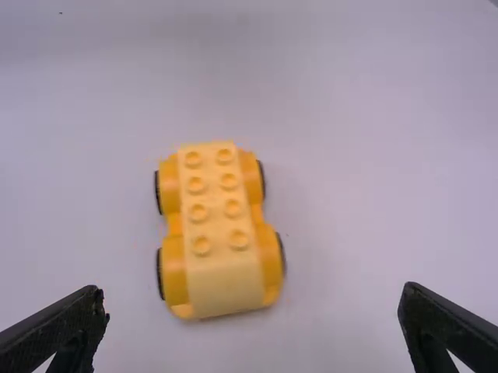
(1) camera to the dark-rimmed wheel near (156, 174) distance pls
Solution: 6.9 inches.
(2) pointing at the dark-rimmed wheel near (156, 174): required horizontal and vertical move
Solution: 2.1 inches left and 0.2 inches up.
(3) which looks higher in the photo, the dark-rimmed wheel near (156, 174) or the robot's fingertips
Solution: The dark-rimmed wheel near (156, 174).
